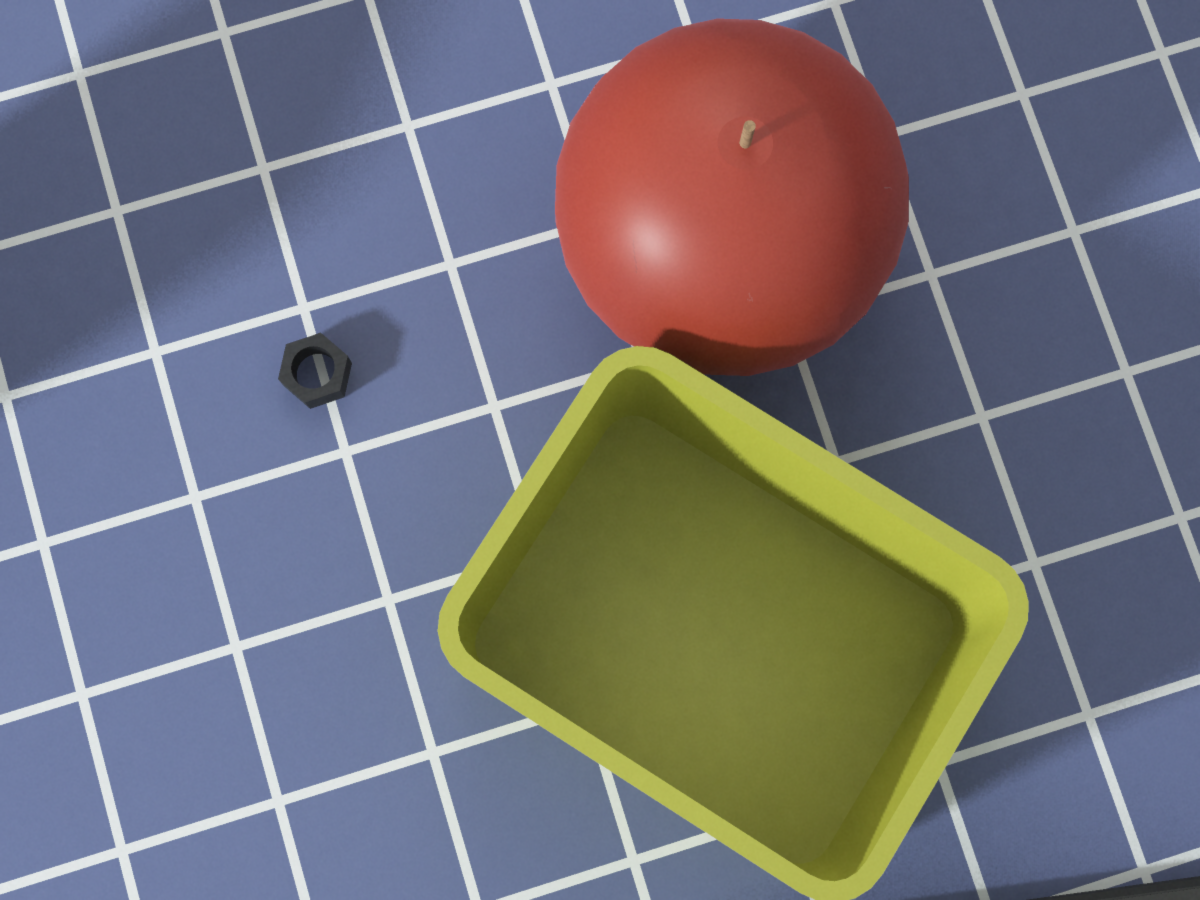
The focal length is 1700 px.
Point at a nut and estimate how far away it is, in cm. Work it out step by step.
Position in the image: (302, 352)
Edges: (286, 345), (344, 395)
Size in the image = √((344 - 286)² + (395 - 345)²) = 77 px
Real size ≈ 2.0 cm
Distance = focal length × real size / size in the image = 1700 × 2.0 / 77 = 44.2 cm
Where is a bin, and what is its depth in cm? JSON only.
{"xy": [735, 622], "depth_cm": 42.5}
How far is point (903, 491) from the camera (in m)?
0.434
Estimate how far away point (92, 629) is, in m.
0.427
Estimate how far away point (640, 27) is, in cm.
45.6
